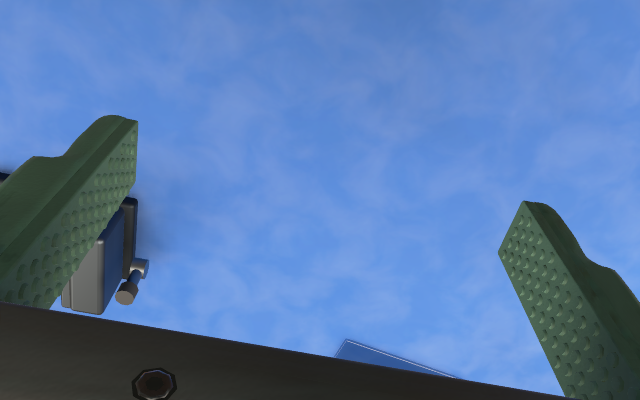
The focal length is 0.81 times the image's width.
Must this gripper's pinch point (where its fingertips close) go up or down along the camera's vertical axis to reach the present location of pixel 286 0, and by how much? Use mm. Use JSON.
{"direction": "up", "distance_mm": 148}

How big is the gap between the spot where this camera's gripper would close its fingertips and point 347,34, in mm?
283

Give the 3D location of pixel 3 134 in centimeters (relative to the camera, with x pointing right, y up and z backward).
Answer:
(-27.4, 5.7, -45.2)

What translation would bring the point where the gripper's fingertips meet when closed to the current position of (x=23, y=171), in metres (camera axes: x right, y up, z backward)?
(-0.064, 0.003, 0.044)

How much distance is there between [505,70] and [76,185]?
0.381 meters

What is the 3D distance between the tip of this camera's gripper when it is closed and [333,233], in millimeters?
348

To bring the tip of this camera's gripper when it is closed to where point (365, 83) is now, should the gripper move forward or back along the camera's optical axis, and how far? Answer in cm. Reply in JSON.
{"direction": "forward", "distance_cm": 27.2}

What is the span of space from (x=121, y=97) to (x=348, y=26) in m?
0.196

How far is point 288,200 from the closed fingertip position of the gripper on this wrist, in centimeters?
33.0

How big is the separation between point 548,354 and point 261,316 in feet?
1.486

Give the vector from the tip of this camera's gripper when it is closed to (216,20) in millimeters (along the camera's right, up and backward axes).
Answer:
(-83, 135, -249)

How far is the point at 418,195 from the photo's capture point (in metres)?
0.477

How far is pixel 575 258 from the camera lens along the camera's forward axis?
0.420ft

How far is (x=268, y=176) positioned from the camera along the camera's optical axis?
469mm

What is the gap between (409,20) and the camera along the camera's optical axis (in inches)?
15.73

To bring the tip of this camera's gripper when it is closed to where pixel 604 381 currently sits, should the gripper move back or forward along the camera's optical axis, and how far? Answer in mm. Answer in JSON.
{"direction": "back", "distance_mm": 48}

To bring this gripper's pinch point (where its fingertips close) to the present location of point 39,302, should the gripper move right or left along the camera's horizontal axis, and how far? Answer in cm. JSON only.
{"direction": "left", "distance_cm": 5.5}

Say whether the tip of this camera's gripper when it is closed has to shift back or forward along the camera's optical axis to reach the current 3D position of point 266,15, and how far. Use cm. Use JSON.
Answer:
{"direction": "forward", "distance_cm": 24.7}

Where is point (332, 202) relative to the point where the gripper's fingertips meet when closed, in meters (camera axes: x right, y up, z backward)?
(0.009, -0.005, -0.329)

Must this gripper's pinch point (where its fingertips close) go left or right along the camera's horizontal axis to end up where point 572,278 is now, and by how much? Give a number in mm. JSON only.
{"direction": "right", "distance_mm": 56}
